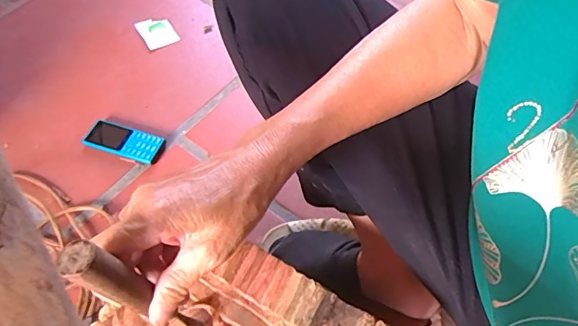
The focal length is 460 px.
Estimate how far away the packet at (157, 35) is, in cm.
89.1
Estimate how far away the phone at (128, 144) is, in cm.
74.0
